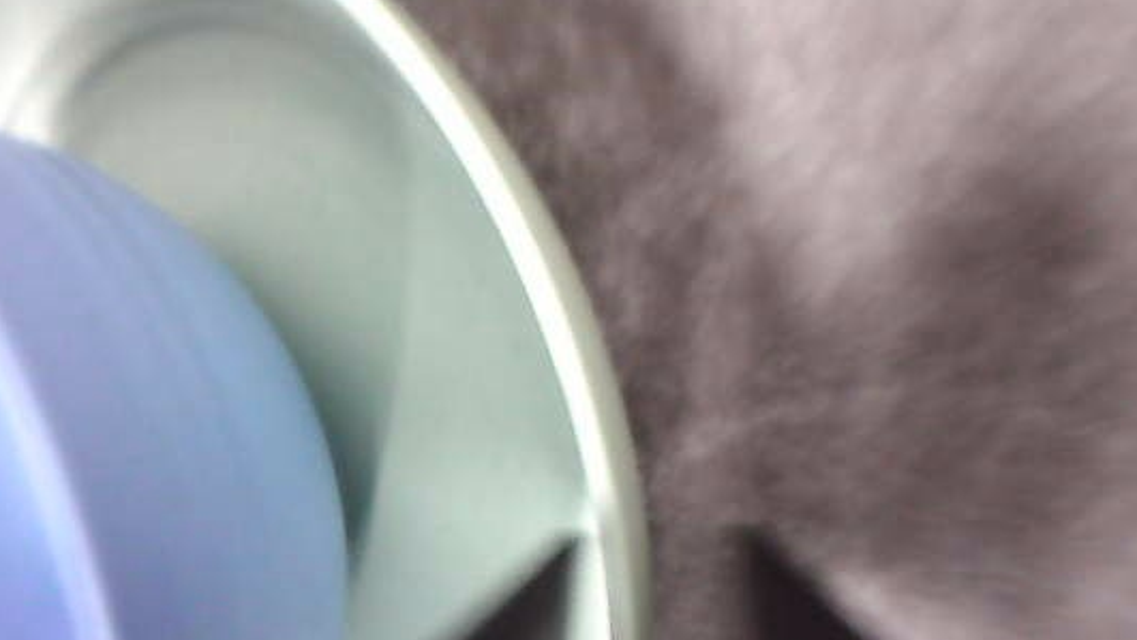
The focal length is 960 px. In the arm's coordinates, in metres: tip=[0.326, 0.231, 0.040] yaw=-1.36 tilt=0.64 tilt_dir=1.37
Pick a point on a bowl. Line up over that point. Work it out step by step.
Bowl: pixel (105, 527)
Where the gripper would land: (665, 560)
Gap right in the image ≈ -0.035 m
Gap up in the image ≈ 0.012 m
Image right, in the arm's axes = (cos(yaw), sin(yaw)) = (cos(-1.36), sin(-1.36)) = (0.209, -0.978)
Image up, in the arm's axes = (-sin(yaw), cos(yaw)) = (0.978, 0.209)
Move = gap right × image right + gap up × image up = -0.035 × (0.209, -0.978) + 0.012 × (0.978, 0.209) = (0.004, 0.037) m
Target = tip + move = (0.326, 0.231) + (0.004, 0.037) = (0.330, 0.268) m
Distance to move = √(0.004² + 0.037²) = 0.037 m
Lined up before moving (within 0.02 m)? 0.037 ≥ 0.02, so no
